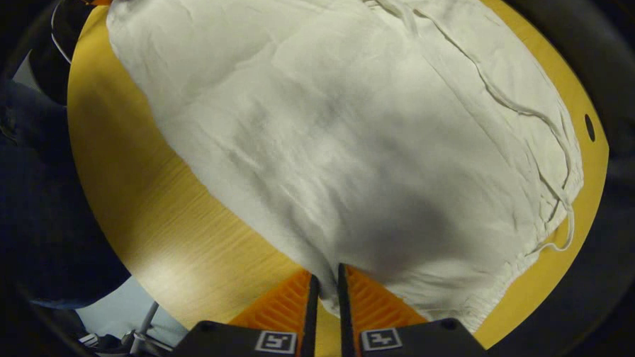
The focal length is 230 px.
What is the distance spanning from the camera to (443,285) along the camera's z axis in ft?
0.445

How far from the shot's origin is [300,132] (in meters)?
0.142

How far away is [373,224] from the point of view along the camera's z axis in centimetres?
14.1

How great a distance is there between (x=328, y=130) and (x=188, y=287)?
6.93 inches

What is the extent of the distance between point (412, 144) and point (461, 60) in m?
0.111

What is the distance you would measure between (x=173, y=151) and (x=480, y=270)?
0.261 m

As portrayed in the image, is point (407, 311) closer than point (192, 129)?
Yes

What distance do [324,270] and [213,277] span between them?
3.33 inches

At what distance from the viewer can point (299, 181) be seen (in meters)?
0.142

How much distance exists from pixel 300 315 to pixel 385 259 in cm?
7.5

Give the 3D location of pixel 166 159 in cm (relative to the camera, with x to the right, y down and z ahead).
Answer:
(-11.5, -1.6, 14.7)

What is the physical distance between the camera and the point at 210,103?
14.3 cm

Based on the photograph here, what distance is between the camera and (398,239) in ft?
0.458

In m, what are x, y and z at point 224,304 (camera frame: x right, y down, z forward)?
(-0.074, 0.113, 0.143)

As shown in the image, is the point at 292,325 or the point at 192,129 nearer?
the point at 292,325

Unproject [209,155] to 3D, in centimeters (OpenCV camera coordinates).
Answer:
(-7.3, -1.7, 14.0)

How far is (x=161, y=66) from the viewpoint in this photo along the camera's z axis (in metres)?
0.146

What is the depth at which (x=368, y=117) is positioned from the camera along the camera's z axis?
14.3 cm

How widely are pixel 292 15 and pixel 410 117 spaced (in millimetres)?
139

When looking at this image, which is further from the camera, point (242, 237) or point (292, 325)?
point (242, 237)

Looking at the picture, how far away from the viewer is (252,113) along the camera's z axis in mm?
141
